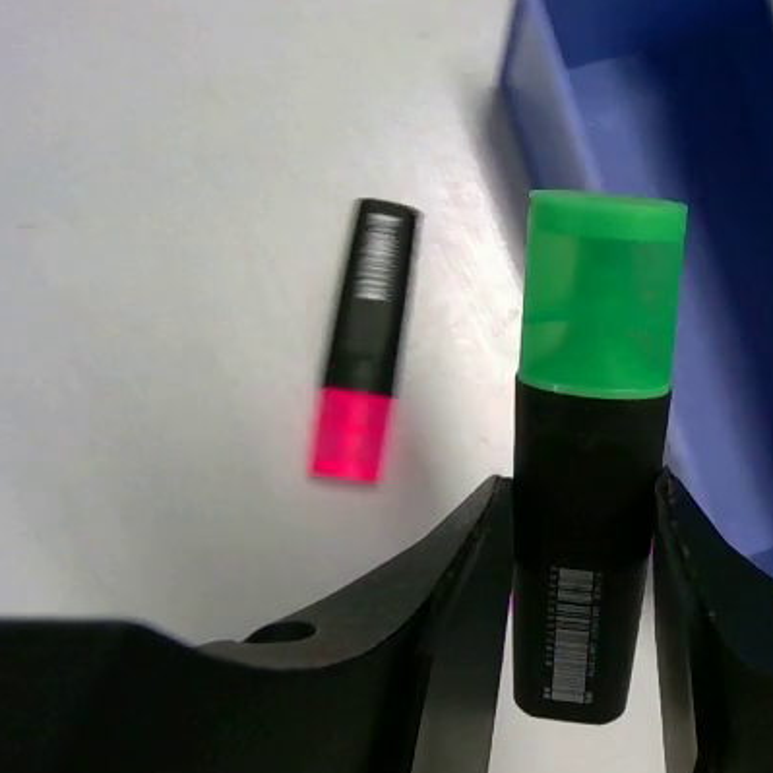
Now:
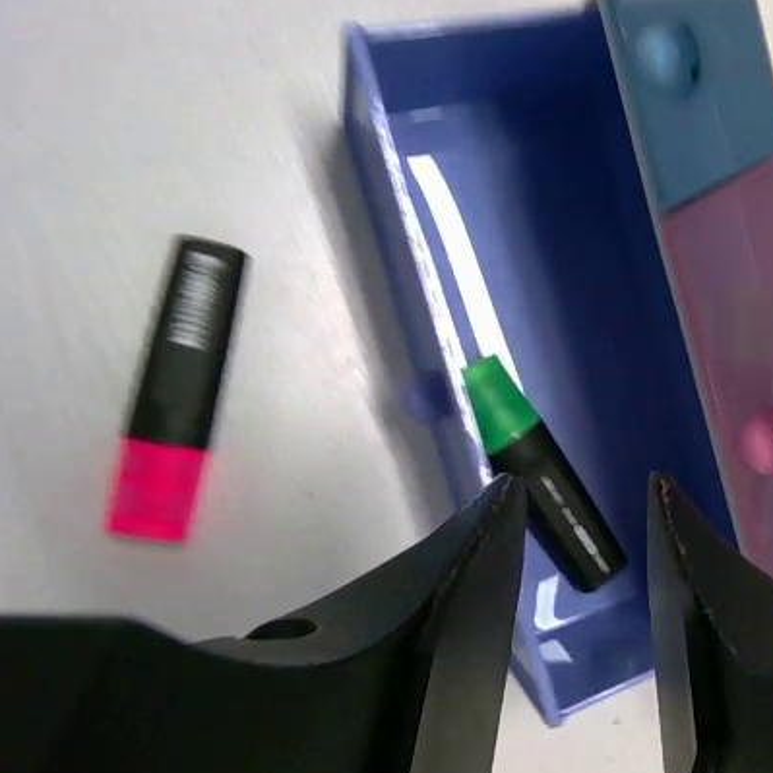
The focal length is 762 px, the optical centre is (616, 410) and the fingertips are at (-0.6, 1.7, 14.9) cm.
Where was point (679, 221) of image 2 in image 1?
out of view
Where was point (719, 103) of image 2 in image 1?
out of view
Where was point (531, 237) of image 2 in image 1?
[679, 184]
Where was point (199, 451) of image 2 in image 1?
[385, 398]
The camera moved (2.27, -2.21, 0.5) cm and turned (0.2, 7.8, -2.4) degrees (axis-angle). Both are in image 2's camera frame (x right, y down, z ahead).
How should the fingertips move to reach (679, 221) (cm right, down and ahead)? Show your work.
Match in image 1: out of view, so can't triangulate
Depth by eye: about 23.9 cm
Right of the camera = (x - centre x) * depth / focal length = (679 - 616) * 23.9 / 762 = 2.0 cm
Down from the camera = (y - centre y) * depth / focal length = (221 - 410) * 23.9 / 762 = -5.9 cm
From the fingertips = (right, down, depth) - fingertips = (2.0, -5.9, 23.9) - (-0.6, 1.7, 14.9) = (2.6, -7.6, 9.0) cm
Is that point where the fingertips would close? no
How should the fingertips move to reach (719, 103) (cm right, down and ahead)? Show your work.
Match in image 1: out of view, so can't triangulate
Depth by eye: about 20.3 cm
Right of the camera = (x - centre x) * depth / focal length = (719 - 616) * 20.3 / 762 = 2.7 cm
Down from the camera = (y - centre y) * depth / focal length = (103 - 410) * 20.3 / 762 = -8.2 cm
From the fingertips = (right, down, depth) - fingertips = (2.7, -8.2, 20.3) - (-0.6, 1.7, 14.9) = (3.3, -9.9, 5.4) cm
Is that point where the fingertips would close? no
